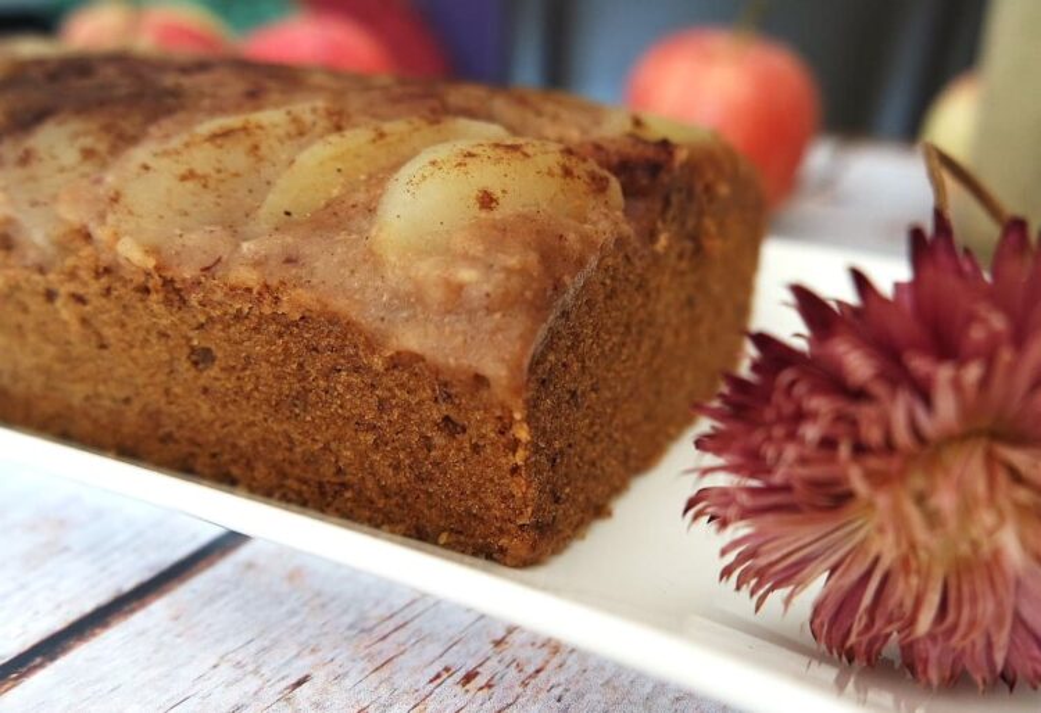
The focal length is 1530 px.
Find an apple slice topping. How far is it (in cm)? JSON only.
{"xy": [357, 161], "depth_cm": 32.4}
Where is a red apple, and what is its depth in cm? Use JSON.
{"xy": [734, 96], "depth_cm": 52.8}
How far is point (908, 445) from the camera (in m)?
0.265
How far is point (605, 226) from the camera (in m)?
0.314
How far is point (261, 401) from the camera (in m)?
0.326
